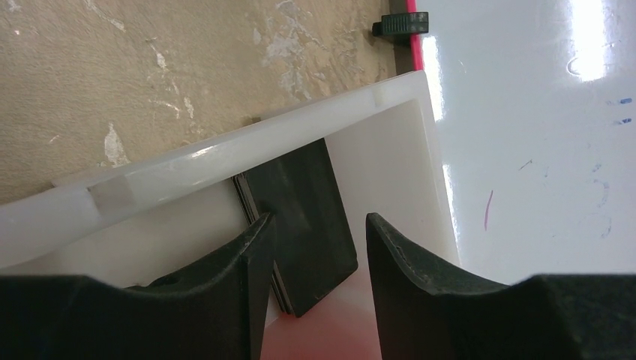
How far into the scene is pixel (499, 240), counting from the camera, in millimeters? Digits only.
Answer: 237
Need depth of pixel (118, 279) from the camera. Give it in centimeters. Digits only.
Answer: 13.3
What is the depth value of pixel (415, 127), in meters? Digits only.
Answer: 0.139
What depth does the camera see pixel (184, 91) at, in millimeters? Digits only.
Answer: 149
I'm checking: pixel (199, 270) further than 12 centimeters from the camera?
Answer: nope
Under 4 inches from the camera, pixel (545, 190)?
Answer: nope
